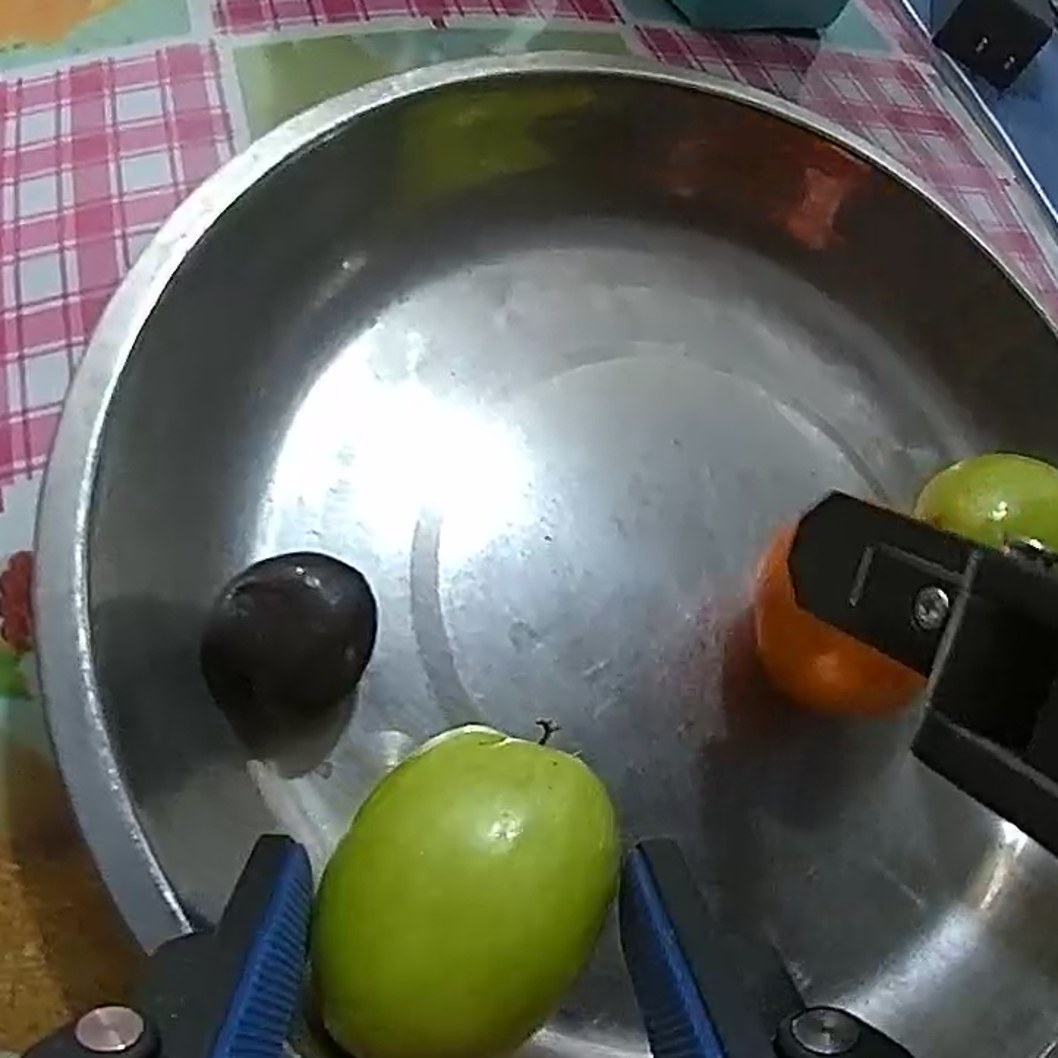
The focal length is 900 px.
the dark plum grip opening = 0.027 metres
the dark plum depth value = 0.139 metres
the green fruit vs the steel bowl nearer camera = the steel bowl
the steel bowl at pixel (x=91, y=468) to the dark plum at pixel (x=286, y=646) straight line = 0.041 metres
